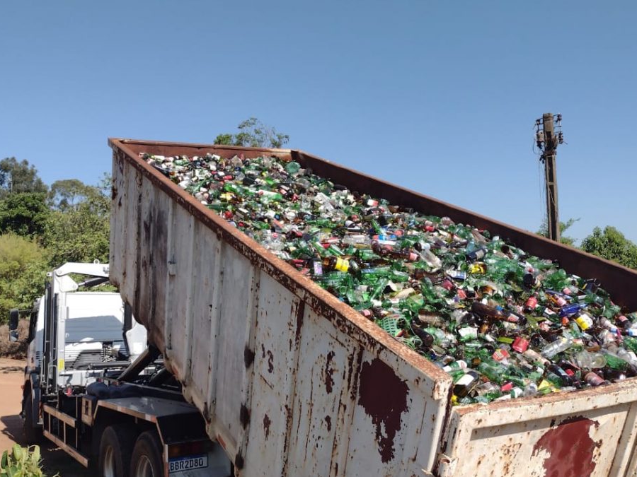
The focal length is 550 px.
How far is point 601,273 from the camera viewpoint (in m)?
3.96

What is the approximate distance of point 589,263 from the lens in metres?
4.03

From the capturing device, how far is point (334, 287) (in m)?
3.02

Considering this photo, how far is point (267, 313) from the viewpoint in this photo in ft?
9.22

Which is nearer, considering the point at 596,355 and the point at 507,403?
the point at 507,403

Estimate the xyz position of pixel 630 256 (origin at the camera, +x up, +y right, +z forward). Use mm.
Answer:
(-593, 10053, 17794)

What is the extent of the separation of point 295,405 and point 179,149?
4085 millimetres

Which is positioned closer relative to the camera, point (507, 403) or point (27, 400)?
point (507, 403)

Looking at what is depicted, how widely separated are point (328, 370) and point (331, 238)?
158 cm

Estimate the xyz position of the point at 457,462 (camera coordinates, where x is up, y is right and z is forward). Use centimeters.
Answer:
(-77, 47, 188)

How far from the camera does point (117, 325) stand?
6.81m

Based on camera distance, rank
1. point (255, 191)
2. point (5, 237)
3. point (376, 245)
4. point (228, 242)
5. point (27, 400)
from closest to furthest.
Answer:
point (228, 242) < point (376, 245) < point (255, 191) < point (27, 400) < point (5, 237)

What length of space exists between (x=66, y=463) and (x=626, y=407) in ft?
21.7

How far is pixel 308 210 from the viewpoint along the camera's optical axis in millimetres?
4656

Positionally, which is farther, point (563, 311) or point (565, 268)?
point (565, 268)

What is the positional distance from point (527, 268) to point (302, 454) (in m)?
2.18

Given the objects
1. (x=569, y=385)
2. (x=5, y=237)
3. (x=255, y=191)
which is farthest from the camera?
(x=5, y=237)

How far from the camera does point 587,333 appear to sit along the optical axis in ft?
10.3

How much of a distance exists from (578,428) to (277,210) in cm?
289

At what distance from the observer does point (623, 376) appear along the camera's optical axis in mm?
2571

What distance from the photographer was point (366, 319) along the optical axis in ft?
7.47

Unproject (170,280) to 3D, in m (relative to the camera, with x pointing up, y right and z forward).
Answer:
(-0.31, -1.09, 4.02)

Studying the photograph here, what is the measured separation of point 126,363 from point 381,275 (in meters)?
4.39
